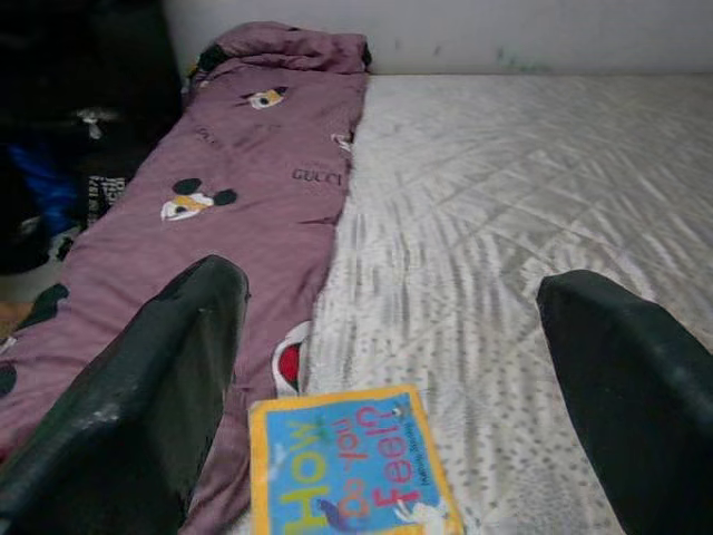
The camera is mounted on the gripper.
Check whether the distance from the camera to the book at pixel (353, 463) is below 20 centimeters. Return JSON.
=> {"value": false}
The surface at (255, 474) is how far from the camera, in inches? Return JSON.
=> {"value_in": 17.4}
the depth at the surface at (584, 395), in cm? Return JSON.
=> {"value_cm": 8.5}
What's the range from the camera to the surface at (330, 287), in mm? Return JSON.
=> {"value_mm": 669}
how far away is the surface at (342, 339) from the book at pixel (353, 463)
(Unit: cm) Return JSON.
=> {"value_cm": 17.2}
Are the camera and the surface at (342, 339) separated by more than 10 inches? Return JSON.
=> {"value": true}
